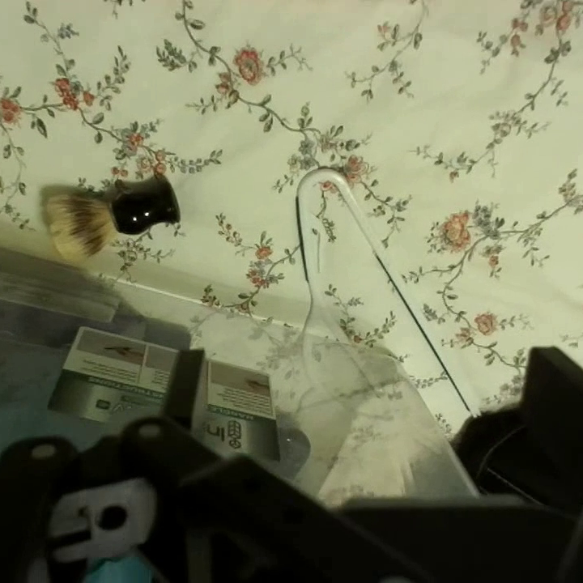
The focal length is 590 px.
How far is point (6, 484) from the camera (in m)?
0.10
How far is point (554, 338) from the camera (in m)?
0.59
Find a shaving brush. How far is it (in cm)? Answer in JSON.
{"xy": [137, 205], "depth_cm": 48.3}
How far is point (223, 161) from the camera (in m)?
0.49
